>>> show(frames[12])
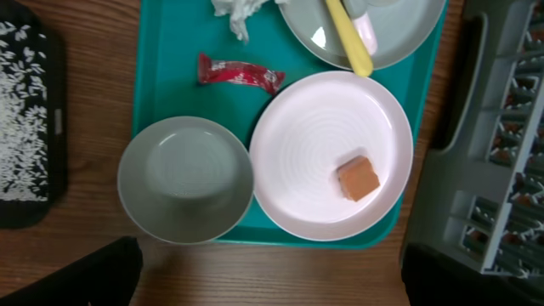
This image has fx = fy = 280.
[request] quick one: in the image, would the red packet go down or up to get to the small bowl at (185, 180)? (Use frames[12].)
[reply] down
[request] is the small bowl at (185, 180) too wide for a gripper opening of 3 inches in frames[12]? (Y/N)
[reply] Y
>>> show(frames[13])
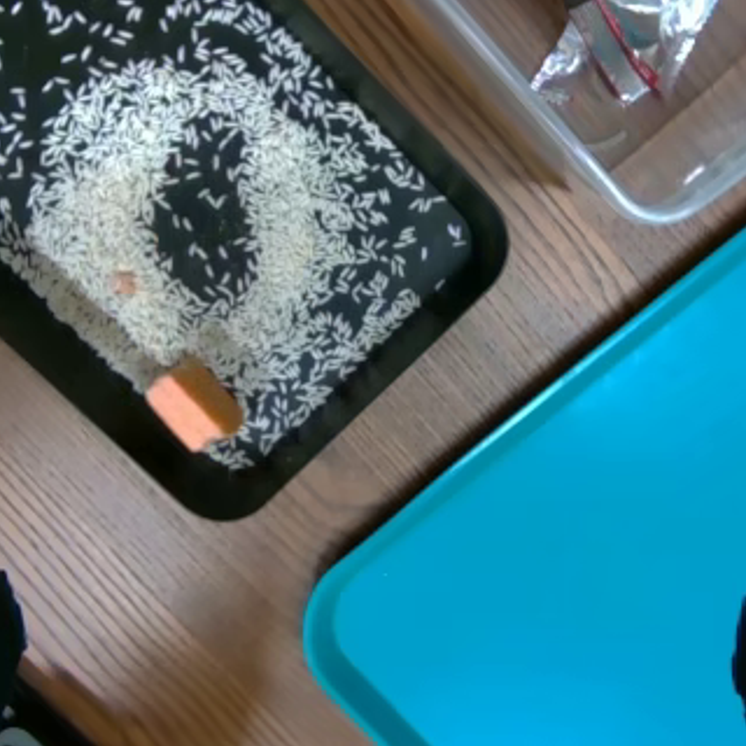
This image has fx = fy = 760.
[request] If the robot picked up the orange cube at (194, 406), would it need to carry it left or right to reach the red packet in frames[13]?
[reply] right
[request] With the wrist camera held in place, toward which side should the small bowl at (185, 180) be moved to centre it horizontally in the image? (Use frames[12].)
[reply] right
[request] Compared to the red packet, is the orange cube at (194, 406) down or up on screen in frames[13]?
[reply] down
